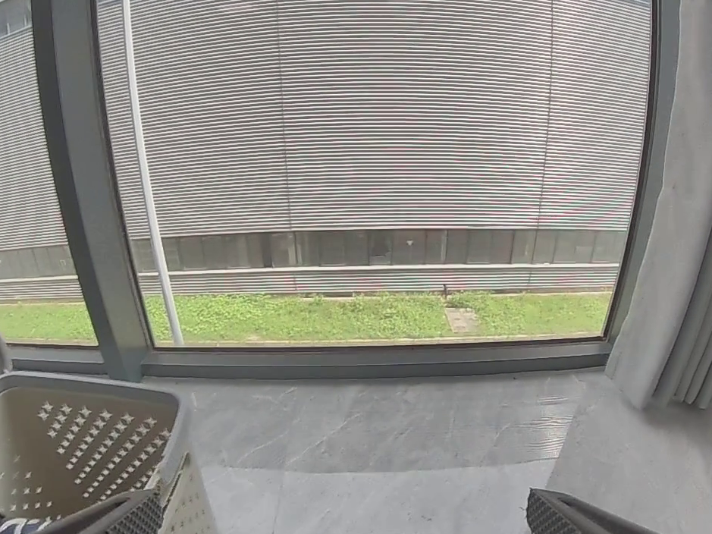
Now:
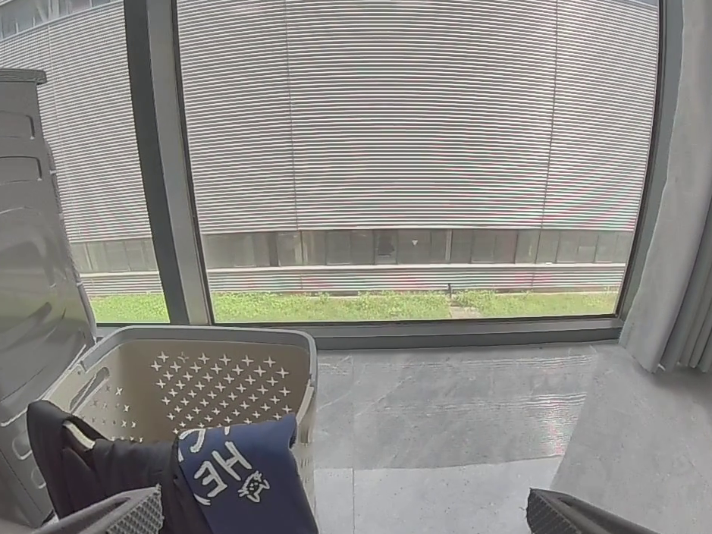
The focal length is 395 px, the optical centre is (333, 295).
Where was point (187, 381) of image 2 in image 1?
[75, 433]
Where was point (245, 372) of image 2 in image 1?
[128, 429]
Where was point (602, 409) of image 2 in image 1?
[579, 458]
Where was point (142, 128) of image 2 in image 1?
[55, 141]
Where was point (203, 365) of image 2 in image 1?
[87, 419]
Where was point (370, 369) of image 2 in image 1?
[315, 404]
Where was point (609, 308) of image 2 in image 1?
[597, 327]
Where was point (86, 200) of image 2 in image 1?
[18, 217]
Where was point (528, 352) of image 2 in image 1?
[499, 383]
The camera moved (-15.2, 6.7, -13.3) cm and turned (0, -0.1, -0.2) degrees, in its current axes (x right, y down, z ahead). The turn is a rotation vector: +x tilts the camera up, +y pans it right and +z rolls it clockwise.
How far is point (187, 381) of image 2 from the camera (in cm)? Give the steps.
In image 1: (75, 433)
Lens distortion: too large to triangulate
Depth by eye ~ 69.0 cm
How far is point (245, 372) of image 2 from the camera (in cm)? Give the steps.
In image 1: (128, 429)
Lens distortion: too large to triangulate
Depth by eye ~ 66.8 cm
